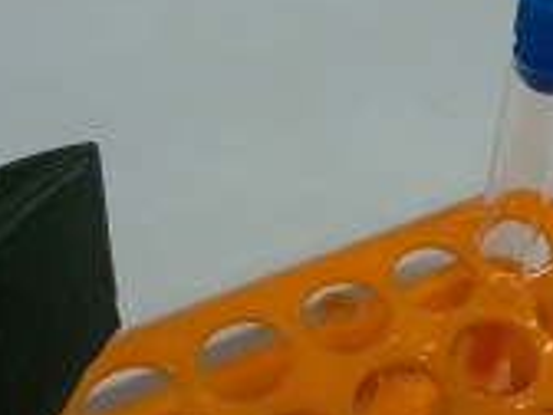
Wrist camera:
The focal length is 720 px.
The spot at pixel column 288, row 120: more than 60cm from the lens or not? No
Quick check: how far is the orange plastic rack at column 386, row 406 from the spot at pixel column 232, row 4? 22.2cm
From this vantage point, how far off is the spot at pixel column 232, row 4? 32.3cm
In terms of distance from the camera, does the spot at pixel column 47, row 34 exceed the orange plastic rack at column 386, row 406? Yes
Tell me the distance from the camera to the spot at pixel column 103, row 70. 29.2cm
